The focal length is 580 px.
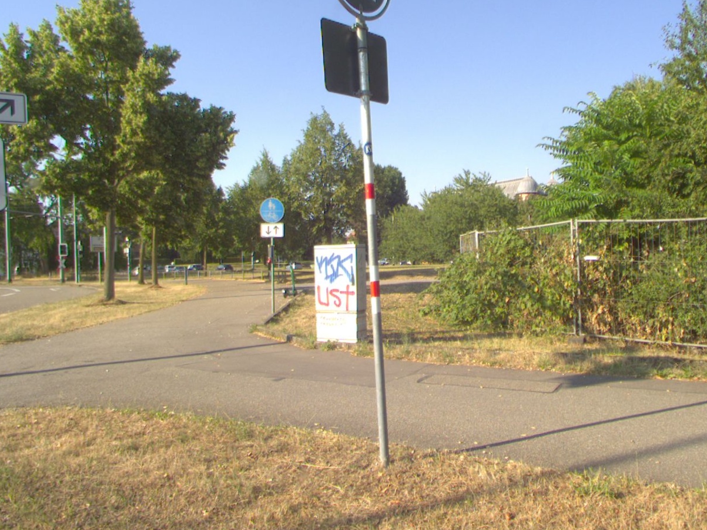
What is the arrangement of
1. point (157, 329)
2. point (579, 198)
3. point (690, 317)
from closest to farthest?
point (690, 317), point (579, 198), point (157, 329)

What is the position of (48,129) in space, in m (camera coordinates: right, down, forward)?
(-8.76, -3.75, 17.27)

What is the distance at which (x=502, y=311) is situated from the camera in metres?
10.7

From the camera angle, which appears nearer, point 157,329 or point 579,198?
point 579,198

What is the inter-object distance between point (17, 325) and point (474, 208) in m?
50.0

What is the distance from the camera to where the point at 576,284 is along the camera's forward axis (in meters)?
8.91

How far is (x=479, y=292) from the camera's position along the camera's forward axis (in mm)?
11920

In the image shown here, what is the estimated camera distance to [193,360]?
8.70 m

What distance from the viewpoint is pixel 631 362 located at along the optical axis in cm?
655

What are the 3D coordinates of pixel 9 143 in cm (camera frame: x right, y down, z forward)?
(-984, -337, 1727)

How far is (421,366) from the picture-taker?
735cm

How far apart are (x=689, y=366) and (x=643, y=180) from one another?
11.8 feet

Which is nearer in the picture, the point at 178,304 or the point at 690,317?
the point at 690,317

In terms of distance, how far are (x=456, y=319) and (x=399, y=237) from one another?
66955 mm

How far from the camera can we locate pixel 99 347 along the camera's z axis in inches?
410

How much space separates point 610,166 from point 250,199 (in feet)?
111

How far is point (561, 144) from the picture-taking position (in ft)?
38.1

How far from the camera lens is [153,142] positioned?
1758 centimetres

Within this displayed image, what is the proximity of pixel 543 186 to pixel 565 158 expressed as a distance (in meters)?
1.36

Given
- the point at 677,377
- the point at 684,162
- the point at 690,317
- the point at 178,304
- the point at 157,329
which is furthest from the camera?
the point at 178,304

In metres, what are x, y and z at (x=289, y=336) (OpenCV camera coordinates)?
(-1.07, 1.17, 9.82)

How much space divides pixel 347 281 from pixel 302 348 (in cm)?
131

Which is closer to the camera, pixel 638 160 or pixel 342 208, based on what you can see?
pixel 638 160
